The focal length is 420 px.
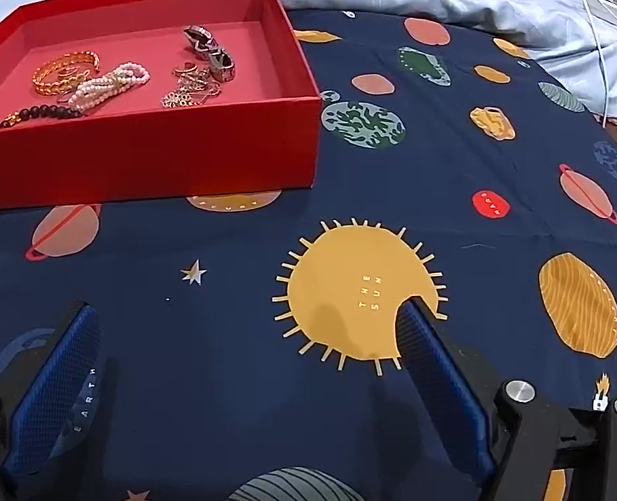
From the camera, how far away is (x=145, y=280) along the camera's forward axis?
165mm

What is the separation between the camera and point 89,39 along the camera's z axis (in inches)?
12.50

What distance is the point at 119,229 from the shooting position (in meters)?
0.18

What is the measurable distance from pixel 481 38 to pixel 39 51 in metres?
0.45

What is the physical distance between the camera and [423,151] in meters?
0.23

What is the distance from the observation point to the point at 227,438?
12.9 cm

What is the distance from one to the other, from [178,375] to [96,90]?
0.652 feet

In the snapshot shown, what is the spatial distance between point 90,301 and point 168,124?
0.08 metres

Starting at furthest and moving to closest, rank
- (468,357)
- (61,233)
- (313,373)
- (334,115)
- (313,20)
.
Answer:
1. (313,20)
2. (334,115)
3. (61,233)
4. (313,373)
5. (468,357)

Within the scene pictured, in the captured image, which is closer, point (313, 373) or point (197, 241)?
point (313, 373)

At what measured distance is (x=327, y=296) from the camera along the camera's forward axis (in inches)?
6.59

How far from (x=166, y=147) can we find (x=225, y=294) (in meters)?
0.07

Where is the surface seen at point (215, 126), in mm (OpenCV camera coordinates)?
(-38, -51, 166)

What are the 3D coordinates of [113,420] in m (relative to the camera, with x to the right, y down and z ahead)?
(-0.065, 0.062, 0.127)

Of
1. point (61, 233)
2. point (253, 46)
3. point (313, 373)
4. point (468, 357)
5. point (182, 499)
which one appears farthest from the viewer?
point (253, 46)

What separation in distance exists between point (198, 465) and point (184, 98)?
0.22 metres

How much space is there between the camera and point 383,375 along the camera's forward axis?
0.484 feet

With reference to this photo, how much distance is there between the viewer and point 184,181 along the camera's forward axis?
18.7 cm

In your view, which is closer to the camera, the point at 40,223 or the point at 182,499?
the point at 182,499

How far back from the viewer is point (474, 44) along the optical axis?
35.9 centimetres

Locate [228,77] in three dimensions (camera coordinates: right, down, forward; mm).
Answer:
(-54, -119, 268)

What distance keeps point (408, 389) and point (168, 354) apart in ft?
0.29

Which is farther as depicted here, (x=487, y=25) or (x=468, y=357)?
(x=487, y=25)
